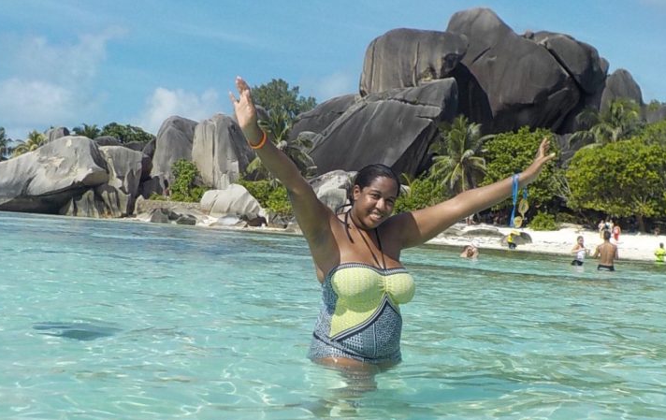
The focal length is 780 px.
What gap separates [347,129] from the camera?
47444 mm

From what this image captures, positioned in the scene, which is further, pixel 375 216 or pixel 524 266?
pixel 524 266

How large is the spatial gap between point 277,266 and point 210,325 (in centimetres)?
856

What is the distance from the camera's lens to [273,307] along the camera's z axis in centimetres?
897

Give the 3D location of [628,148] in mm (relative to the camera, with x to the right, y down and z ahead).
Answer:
(13884, -2904, 36177)

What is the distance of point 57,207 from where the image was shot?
4879 centimetres

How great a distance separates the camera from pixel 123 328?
683cm

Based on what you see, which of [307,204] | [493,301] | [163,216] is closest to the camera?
[307,204]

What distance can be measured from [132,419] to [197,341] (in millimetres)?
2447

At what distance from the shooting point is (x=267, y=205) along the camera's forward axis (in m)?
42.7

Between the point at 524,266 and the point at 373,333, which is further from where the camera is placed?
the point at 524,266

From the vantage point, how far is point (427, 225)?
4.56m

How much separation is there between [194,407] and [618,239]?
96.7 ft

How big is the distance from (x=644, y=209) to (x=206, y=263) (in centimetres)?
2634

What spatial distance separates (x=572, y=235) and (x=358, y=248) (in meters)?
32.9

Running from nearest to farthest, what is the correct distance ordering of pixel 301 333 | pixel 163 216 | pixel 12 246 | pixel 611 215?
pixel 301 333
pixel 12 246
pixel 611 215
pixel 163 216

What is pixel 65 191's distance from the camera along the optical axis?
47.7 m

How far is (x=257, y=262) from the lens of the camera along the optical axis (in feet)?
54.5

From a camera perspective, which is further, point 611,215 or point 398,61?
point 398,61

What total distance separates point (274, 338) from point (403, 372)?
5.89ft

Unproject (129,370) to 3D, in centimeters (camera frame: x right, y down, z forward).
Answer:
(-132, 104, 506)

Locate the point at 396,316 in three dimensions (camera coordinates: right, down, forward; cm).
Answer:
(37, 62, 452)

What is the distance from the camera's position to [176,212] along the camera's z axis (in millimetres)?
43896
